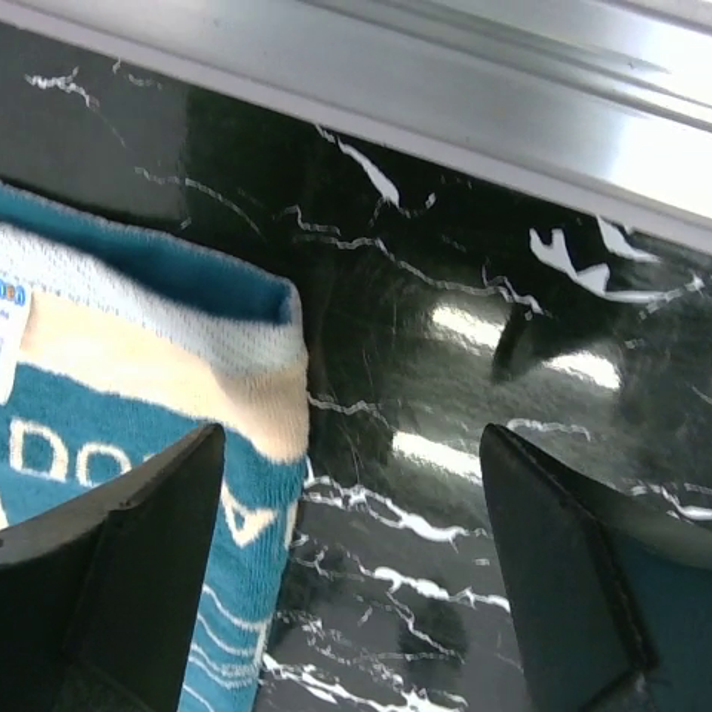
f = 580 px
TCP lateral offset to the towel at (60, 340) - Left: 9.1 cm.
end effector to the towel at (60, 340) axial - 4.0 cm.
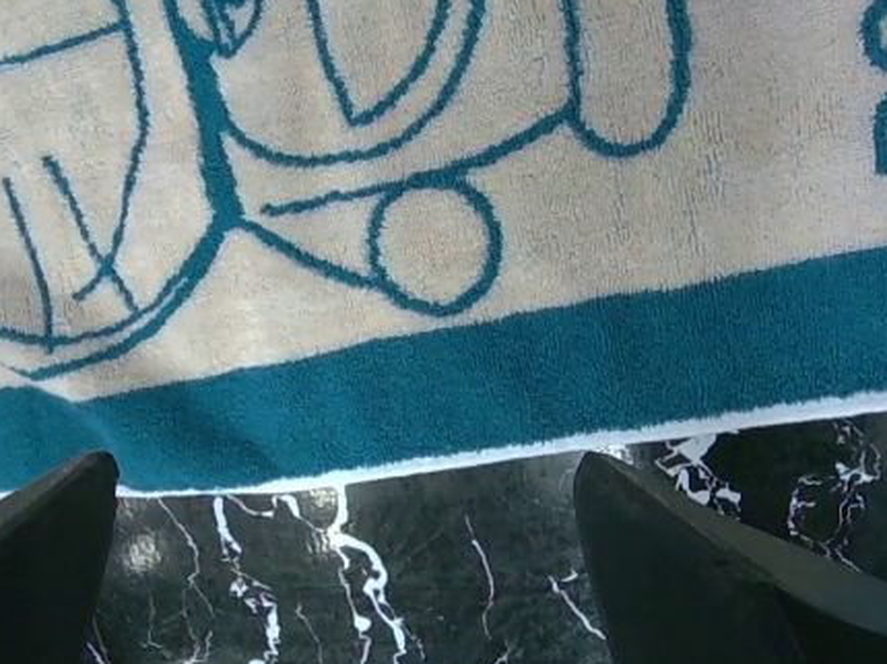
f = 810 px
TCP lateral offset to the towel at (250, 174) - Left: 3.2 cm.
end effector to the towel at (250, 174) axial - 14.5 cm.
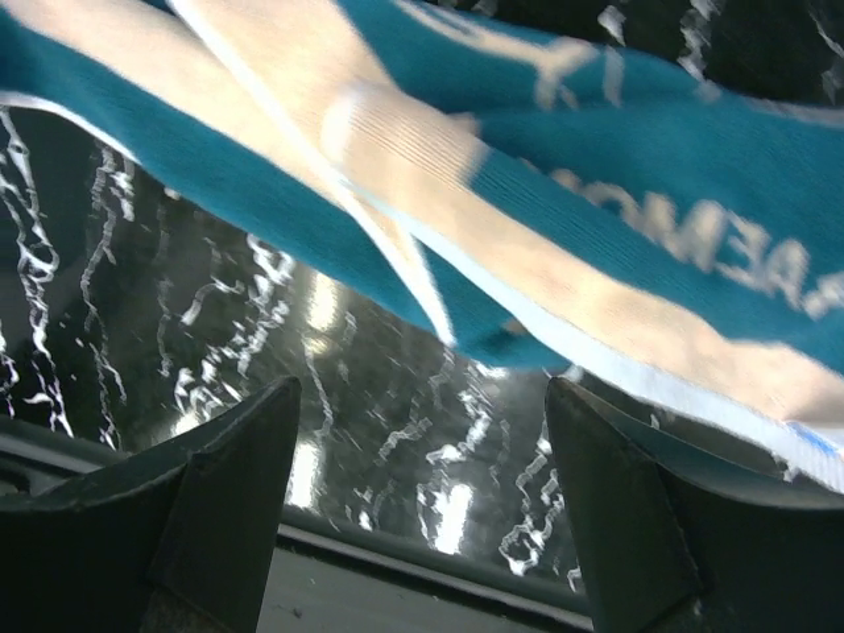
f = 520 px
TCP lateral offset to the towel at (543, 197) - Right: 4.4 cm.
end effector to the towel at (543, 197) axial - 7.2 cm.
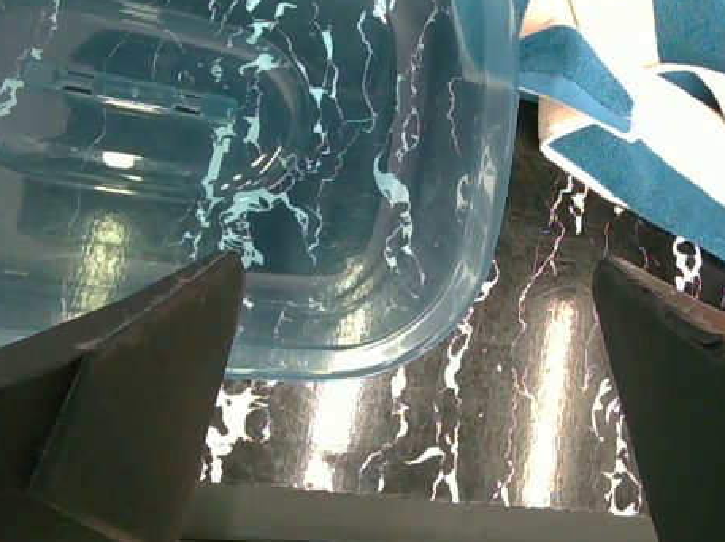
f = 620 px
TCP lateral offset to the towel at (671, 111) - Right: 16.2 cm.
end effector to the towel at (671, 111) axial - 22.0 cm.
